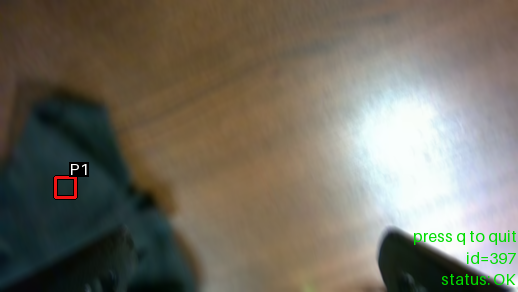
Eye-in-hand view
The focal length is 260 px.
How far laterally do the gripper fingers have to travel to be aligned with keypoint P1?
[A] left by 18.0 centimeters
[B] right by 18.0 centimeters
[A]
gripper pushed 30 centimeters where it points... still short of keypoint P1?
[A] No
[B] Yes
[A]
